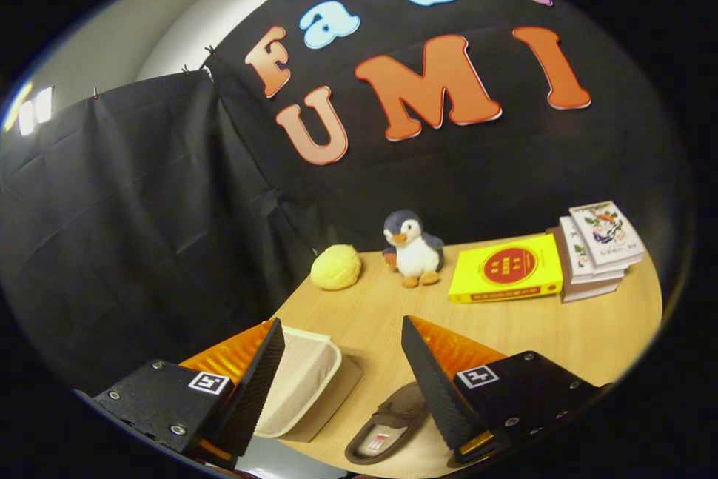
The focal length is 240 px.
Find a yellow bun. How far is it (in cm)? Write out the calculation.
Pixel: (335, 266)
Endpoints: (311, 267), (360, 267)
Size in pixels = 360 − 311 = 49 px
Actual size ≈ 15.5 cm
Distance from the camera = focal length × actual size / size in pixels = 240 × 15.5 / 49 = 75.9 cm
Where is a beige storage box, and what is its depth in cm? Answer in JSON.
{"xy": [316, 376], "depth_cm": 31.5}
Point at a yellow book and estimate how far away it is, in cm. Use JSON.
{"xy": [510, 270], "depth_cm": 44.9}
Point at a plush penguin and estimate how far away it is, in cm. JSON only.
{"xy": [414, 254], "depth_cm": 62.7}
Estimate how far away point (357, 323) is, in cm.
59.1
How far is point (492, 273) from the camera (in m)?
0.48
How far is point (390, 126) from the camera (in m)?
0.69
